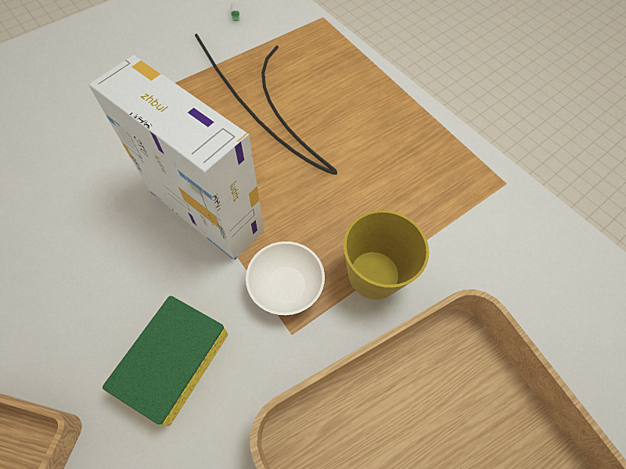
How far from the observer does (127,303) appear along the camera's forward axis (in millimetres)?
485

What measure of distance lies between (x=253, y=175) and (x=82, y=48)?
1.570ft

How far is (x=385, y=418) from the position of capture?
0.434 m

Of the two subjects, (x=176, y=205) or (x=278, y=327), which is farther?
(x=176, y=205)

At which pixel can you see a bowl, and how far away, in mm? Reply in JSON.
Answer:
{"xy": [285, 278], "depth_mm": 501}

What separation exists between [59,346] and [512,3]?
224.4 cm

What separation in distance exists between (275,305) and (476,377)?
239 mm

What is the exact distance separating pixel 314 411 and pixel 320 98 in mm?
452

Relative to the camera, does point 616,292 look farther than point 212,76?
No

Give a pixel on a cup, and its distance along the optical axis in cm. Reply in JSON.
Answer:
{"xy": [384, 253], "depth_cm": 51.8}

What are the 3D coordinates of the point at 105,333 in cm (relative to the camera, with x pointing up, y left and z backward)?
(-11.2, 23.5, -46.9)

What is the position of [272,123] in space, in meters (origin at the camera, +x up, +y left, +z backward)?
(0.166, 0.060, -0.618)

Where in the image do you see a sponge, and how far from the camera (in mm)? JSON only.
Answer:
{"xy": [167, 361], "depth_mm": 422}

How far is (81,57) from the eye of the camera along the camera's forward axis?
0.670m

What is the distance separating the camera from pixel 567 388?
0.404m

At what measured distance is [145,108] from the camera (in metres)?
0.378

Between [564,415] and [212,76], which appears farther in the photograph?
[212,76]

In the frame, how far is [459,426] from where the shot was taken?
0.433 m

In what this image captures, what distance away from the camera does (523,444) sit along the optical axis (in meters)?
0.427

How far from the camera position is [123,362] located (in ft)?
1.378

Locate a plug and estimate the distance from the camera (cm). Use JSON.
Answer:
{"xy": [235, 11], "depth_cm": 71.7}
